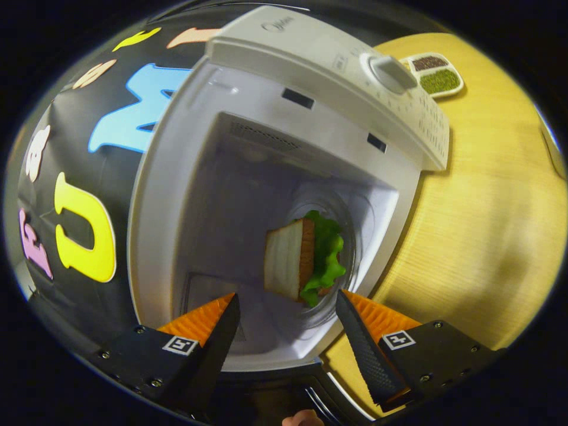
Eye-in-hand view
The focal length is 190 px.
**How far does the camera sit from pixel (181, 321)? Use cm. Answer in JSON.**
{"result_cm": 8.7}

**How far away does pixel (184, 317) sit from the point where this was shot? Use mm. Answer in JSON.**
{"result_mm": 92}

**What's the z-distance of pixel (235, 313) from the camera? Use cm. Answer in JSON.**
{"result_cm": 12.5}

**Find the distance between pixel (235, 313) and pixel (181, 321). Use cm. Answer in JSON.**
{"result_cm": 4.8}

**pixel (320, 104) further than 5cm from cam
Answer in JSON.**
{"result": true}

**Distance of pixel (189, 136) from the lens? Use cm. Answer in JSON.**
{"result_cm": 8.5}

